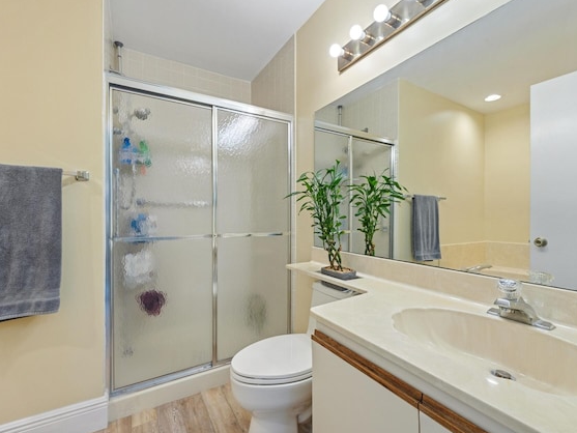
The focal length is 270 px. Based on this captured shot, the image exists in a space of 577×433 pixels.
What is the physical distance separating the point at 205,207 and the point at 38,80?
1011 mm

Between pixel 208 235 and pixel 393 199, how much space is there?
47.4 inches

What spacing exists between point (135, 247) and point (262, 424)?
1.16 metres

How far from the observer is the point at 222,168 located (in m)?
1.88

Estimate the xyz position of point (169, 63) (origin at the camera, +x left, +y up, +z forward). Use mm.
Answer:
(1060, 1364, 2408)

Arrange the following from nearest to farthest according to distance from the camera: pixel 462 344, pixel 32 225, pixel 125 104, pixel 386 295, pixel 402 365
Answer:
pixel 402 365 < pixel 462 344 < pixel 386 295 < pixel 32 225 < pixel 125 104

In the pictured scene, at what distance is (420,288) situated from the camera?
112 cm

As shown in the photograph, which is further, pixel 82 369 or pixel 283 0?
pixel 283 0

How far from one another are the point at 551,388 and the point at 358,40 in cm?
158

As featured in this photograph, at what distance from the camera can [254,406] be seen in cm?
113

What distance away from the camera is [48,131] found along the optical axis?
131 centimetres

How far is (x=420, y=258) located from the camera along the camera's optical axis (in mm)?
1168

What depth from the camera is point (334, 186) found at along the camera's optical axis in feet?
4.71

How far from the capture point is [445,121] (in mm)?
1109

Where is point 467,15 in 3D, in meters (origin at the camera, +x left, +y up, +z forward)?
(-0.67, 0.75, 0.99)

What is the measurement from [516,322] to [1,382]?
2.06 metres

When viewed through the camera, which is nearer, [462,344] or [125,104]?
[462,344]

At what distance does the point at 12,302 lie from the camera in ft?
3.97

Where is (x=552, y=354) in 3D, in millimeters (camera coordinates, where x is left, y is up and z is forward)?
(-671, -350, 675)

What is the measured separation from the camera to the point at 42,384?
4.32 feet

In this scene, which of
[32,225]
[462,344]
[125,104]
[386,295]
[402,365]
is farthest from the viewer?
[125,104]

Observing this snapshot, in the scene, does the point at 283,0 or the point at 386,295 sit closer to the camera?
the point at 386,295

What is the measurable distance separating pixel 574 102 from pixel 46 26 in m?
2.13
